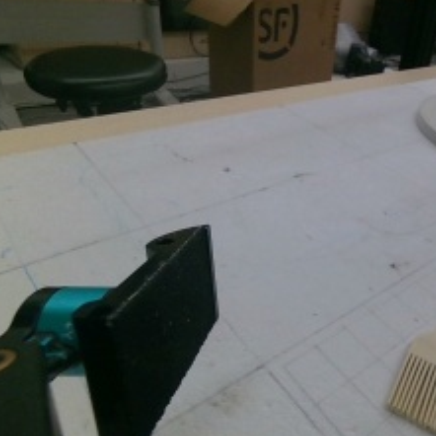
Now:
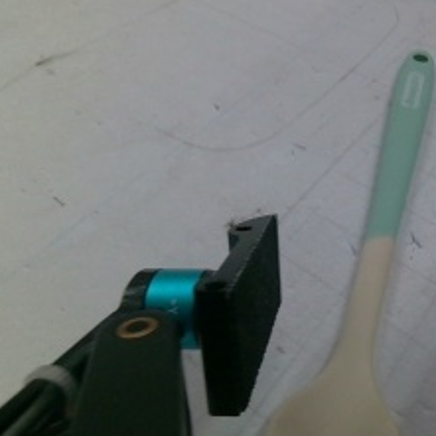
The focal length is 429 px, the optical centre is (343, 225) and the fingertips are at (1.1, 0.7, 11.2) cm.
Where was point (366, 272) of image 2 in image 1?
out of view
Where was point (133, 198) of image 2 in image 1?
[344, 244]
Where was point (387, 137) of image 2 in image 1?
out of view
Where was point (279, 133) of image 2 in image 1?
[418, 231]
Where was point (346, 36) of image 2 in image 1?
out of view
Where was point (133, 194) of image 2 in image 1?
[344, 242]
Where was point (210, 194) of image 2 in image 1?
[381, 250]
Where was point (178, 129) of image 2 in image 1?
[366, 218]
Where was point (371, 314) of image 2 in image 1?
out of view
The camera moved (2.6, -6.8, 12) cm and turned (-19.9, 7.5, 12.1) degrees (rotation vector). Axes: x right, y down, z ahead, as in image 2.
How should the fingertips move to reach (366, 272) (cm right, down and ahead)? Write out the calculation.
Match in image 1: out of view, so can't triangulate
Estimated depth ≈ 12.5 cm
Right of the camera = (x - centre x) × depth / focal length = (366 - 343) × 12.5 / 429 = 0.7 cm
Down from the camera = (y - centre y) × depth / focal length = (272 - 225) × 12.5 / 429 = 1.4 cm
Offset = (right, down, depth) - fingertips = (0.7, 1.4, 12.5) - (1.1, 0.7, 11.2) = (-0.4, 0.7, 1.3) cm
Is that point where the fingertips would close? maybe
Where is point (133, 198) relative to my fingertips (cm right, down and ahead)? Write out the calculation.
Match in image 1: (344, 244)
Lens distortion: small
Without the rotation = (344, 244) rotated by (19.9, -7.5, -12.1) degrees = (274, 97)
Parallax in x = 274 - 133 = 141 px
Pixels from centre = 274 - 343 = -69 px
Depth = (focal length × move right - pixels from centre × move ahead) / parallax = (429 × 2.6 - (-69) × 12) / 141 = (1115.4 - (-828)) / 141 = 1943.4 / 141 = 13.8 cm
Right of the camera = (x - centre x) × depth / focal length = (133 - 343) × 13.8 / 429 = -6.8 cm
Down from the camera = (y - centre y) × depth / focal length = (198 - 225) × 13.8 / 429 = -0.9 cm
Offset = (right, down, depth) - fingertips = (-6.8, -0.9, 13.8) - (1.1, 0.7, 11.2) = (-7.9, -1.6, 2.6) cm
Is that point where the fingertips would close? no
